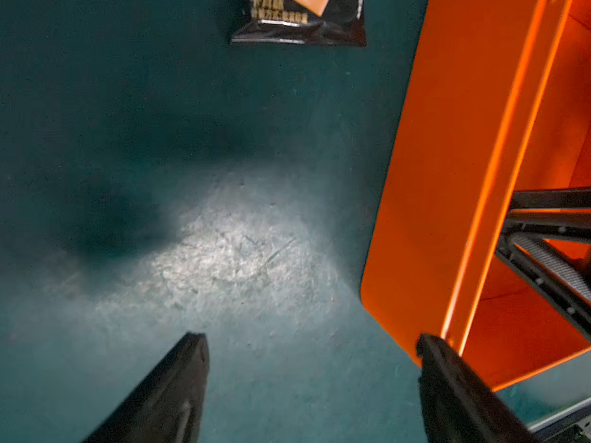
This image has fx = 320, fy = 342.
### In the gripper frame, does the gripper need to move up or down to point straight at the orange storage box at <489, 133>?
up

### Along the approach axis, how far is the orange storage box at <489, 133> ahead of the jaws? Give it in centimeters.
5 cm

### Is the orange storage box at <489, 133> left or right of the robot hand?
right

